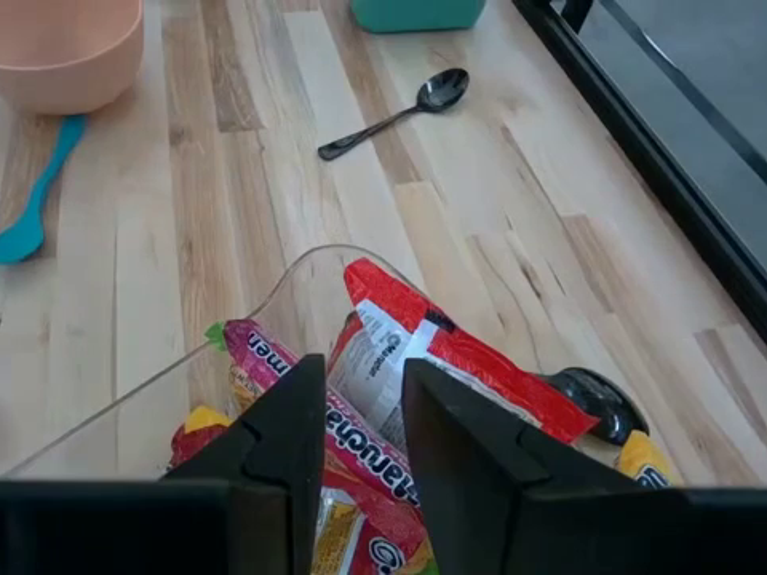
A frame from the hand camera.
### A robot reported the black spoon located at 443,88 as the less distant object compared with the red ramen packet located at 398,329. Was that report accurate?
no

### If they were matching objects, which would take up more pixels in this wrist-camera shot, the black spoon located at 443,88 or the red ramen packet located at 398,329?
the red ramen packet

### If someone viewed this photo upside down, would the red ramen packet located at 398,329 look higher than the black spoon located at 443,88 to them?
yes

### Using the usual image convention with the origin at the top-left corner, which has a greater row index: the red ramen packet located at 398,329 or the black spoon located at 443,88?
the red ramen packet

